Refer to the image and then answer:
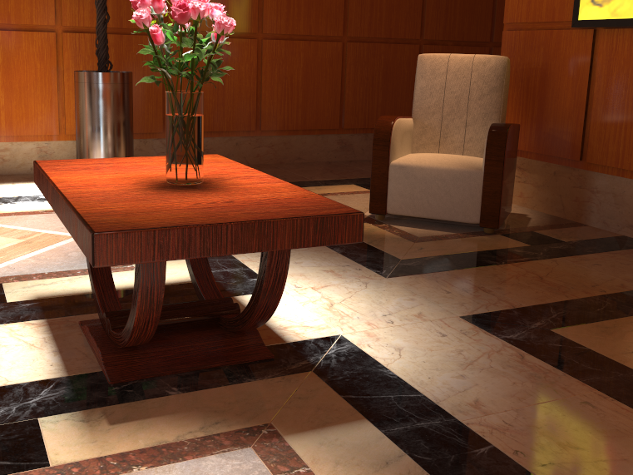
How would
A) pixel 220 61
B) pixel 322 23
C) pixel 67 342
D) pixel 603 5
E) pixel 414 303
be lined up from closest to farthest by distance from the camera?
pixel 220 61 → pixel 67 342 → pixel 414 303 → pixel 603 5 → pixel 322 23

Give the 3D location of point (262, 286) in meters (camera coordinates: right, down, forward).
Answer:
(-0.15, 0.14, 2.10)

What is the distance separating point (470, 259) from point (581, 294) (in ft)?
1.93

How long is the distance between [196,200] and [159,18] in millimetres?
577

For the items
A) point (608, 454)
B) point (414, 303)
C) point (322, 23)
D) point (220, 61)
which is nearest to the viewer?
point (608, 454)

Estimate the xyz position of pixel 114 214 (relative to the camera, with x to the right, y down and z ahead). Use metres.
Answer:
(-0.52, -0.06, 1.86)

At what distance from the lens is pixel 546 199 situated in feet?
15.4

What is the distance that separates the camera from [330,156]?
21.6 ft

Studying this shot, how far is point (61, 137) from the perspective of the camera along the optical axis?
5460 millimetres

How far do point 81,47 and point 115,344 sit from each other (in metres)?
3.74

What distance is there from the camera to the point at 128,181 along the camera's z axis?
90.9 inches

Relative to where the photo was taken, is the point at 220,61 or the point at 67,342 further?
the point at 67,342

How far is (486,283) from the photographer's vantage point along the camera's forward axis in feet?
10.6

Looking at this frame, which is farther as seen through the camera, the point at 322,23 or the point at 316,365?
the point at 322,23

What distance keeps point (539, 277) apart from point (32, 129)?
150 inches

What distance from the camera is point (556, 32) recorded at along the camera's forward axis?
14.5 ft

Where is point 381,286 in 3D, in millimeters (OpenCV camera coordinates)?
(270, 204, 3115)

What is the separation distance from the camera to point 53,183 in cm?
224

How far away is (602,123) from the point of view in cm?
420

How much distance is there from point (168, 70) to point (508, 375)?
139 cm

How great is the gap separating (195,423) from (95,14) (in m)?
4.24

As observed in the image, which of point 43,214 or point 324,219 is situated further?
point 43,214

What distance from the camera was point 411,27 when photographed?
6.60 metres
